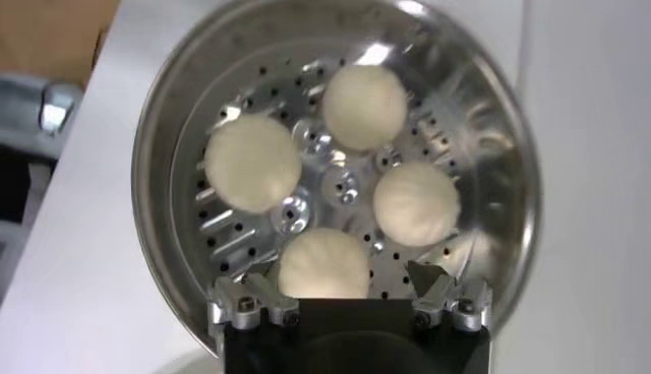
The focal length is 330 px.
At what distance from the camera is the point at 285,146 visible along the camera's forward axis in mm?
250

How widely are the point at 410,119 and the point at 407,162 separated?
0.04 meters

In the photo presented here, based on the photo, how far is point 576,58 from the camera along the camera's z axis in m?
0.46

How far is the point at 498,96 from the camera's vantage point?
0.892 ft

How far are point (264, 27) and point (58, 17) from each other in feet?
4.14

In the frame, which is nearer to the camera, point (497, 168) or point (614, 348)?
point (497, 168)

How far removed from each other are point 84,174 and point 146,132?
0.25 metres

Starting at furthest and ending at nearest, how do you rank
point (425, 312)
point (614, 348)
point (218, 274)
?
point (614, 348), point (218, 274), point (425, 312)

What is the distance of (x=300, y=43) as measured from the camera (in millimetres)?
299

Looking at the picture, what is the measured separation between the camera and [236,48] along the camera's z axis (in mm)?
264

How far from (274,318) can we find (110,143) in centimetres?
36.3

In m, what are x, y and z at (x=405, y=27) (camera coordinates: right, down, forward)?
(0.065, -0.138, 0.285)

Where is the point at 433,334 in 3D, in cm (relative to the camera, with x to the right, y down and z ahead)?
(4.5, 6.3, 14.2)

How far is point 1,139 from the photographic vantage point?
2.628ft

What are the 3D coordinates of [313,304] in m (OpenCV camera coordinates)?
(-0.007, 0.056, 0.161)

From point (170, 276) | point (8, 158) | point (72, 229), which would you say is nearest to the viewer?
point (170, 276)

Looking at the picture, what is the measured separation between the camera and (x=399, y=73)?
1.064ft

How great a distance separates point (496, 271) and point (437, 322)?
14.2cm

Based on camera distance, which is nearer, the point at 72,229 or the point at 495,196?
the point at 495,196

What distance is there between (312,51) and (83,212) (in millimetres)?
317

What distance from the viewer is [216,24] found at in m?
0.22

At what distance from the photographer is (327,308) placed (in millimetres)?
158

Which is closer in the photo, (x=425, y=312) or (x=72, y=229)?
(x=425, y=312)
